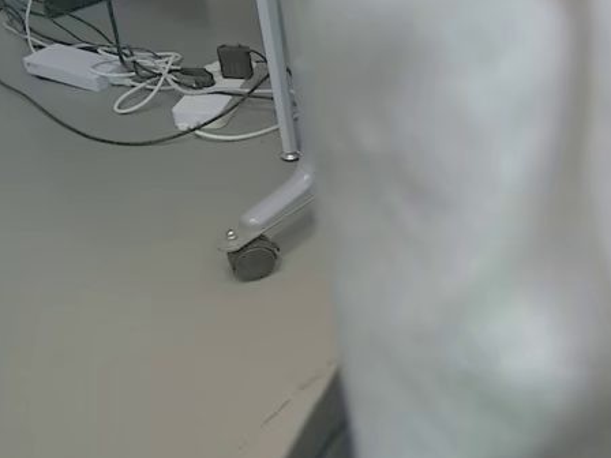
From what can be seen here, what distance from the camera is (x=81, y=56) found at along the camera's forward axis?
1.603m

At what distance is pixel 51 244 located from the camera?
1069mm

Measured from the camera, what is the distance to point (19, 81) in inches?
61.85

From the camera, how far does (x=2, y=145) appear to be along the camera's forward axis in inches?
52.96

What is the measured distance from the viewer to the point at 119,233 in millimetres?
1068

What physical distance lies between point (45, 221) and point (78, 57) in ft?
1.962

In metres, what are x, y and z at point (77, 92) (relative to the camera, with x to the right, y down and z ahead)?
(-0.439, -0.272, 1.495)

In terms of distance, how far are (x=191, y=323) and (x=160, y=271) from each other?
12.2 cm

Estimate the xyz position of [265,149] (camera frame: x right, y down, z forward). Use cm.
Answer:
(-6.5, -13.8, 122.3)

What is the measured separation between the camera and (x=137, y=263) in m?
1.001

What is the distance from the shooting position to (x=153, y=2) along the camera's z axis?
200.8 cm

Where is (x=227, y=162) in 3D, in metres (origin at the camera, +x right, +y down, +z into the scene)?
(-0.125, -0.111, 1.199)

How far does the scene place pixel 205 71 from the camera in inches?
56.99

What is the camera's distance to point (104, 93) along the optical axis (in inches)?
57.95
